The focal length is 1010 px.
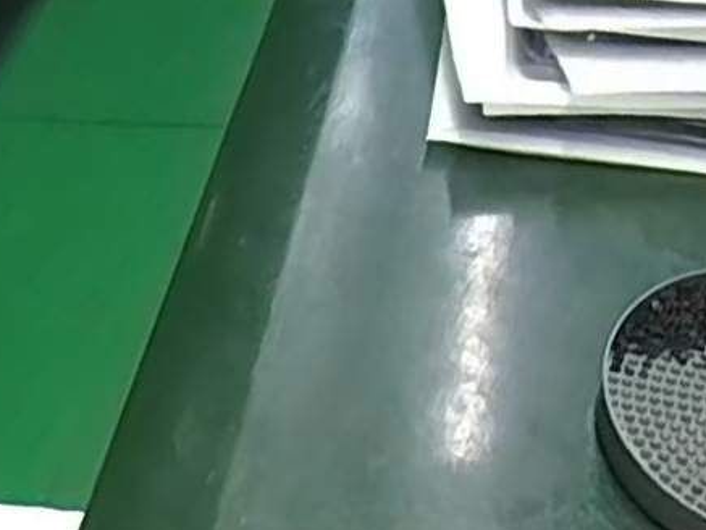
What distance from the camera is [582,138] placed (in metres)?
0.430

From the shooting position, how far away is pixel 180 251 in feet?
1.331

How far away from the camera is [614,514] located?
1.027 ft

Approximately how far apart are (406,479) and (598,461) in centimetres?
6.4

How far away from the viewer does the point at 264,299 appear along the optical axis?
1.242 ft

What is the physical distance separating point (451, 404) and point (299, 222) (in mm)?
105

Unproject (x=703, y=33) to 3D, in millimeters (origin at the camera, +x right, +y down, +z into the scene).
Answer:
(152, -100, 423)

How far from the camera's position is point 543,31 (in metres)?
0.428

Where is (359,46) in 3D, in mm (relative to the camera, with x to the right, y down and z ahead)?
(5, -106, 492)

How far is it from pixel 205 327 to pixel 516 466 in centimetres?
12.5

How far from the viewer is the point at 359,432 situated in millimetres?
341

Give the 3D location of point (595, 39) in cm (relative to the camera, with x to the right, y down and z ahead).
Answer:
(10.5, -9.7, 42.7)

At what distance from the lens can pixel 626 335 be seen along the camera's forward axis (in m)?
0.352

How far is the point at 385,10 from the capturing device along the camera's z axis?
51.0cm

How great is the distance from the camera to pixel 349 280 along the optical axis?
38.6 centimetres
